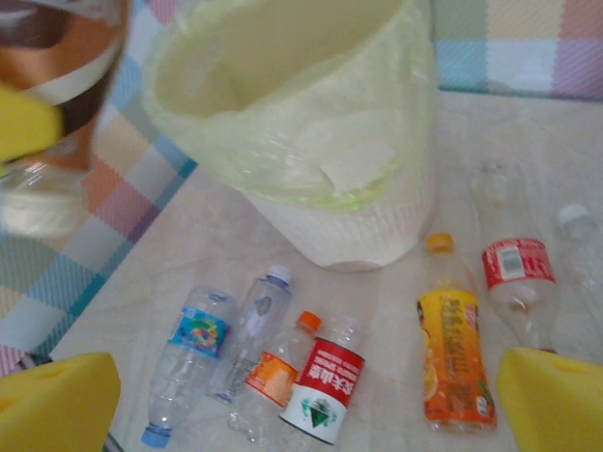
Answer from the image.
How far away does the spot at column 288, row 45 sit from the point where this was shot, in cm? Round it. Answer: 48 centimeters
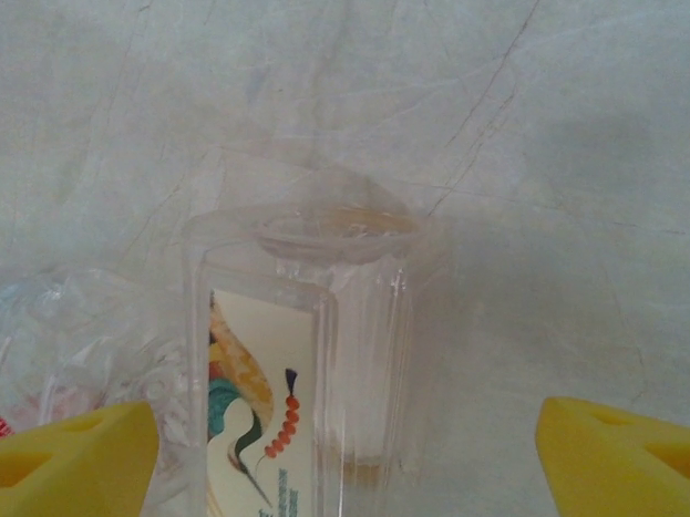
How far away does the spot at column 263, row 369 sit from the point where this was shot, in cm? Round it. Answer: 9 centimeters
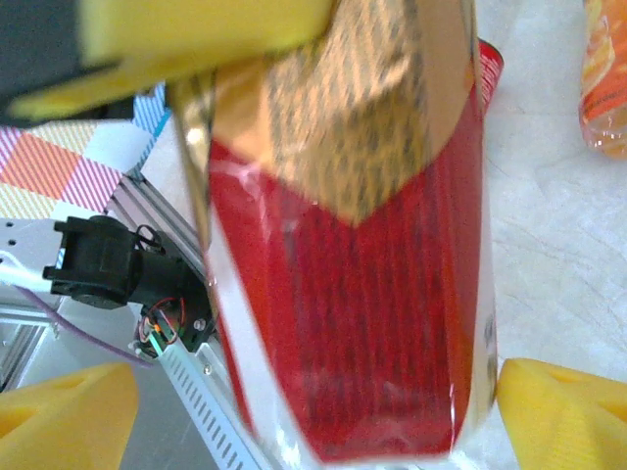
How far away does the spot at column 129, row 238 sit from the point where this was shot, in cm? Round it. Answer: 41 centimeters
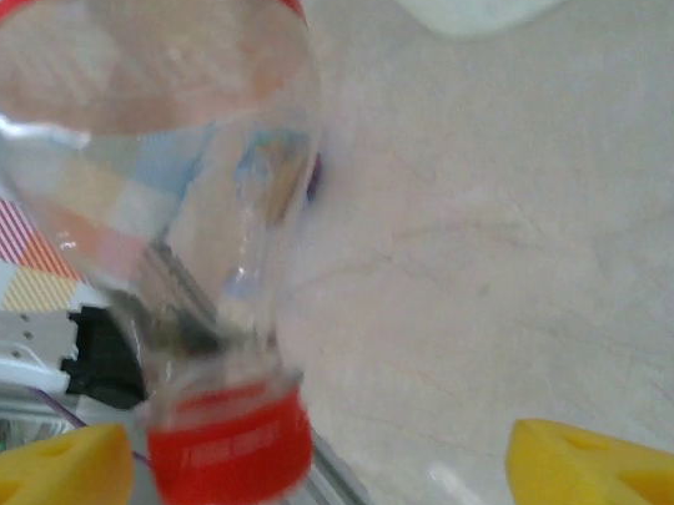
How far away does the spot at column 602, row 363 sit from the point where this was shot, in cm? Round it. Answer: 27 centimeters
